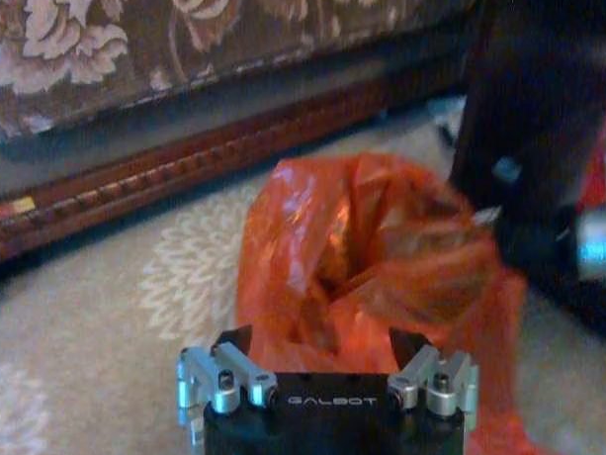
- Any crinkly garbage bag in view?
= Yes
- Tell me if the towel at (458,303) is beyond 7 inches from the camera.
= Towel not found
